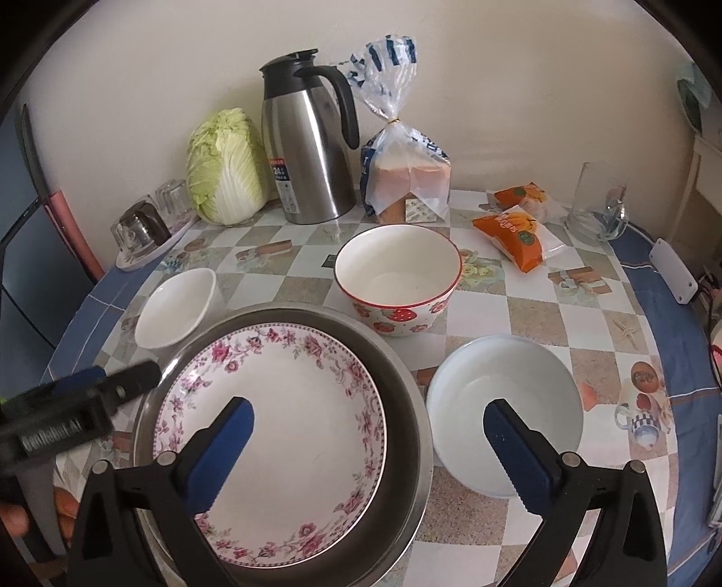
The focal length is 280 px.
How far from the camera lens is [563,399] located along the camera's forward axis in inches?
6.24

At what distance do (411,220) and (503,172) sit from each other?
22.5 cm

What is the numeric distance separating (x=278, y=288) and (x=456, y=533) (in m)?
0.320

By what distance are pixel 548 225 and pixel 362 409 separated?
1.345ft

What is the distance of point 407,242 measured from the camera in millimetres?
281

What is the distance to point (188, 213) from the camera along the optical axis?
0.528 meters

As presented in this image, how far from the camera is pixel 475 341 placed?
188 mm

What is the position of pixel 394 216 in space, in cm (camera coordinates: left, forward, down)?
(-4.0, 37.5, -14.5)

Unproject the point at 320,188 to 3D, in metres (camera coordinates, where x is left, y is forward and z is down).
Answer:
(0.070, 0.385, -0.196)

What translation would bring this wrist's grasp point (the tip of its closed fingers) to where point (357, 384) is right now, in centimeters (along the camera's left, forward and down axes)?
(0.7, 5.4, 0.9)

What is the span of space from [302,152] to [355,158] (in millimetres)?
111

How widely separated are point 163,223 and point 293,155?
334 millimetres

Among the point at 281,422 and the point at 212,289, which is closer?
the point at 281,422

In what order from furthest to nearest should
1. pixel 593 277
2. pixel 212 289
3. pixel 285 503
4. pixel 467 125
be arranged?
pixel 467 125 > pixel 593 277 > pixel 212 289 > pixel 285 503

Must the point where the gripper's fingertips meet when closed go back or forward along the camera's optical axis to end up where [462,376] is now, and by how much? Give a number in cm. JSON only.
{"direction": "forward", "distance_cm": 6.1}

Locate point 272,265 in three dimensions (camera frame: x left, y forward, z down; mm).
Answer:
(129, 362, -72)

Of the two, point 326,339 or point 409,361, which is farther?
point 409,361

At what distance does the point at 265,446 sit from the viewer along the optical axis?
187 mm

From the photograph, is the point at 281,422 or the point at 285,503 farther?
the point at 281,422

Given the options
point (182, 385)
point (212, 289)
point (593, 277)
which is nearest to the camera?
point (182, 385)

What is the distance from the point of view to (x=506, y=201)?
0.373 meters

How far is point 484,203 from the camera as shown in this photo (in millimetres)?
411

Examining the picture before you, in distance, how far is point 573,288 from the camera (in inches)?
10.83

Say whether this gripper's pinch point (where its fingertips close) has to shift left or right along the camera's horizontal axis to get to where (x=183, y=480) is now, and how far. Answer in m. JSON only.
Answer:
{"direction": "left", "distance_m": 0.054}

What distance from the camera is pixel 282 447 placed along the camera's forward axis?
0.185m

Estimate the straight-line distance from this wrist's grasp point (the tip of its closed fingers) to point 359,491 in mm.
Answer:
64

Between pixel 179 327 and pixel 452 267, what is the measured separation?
1.097ft
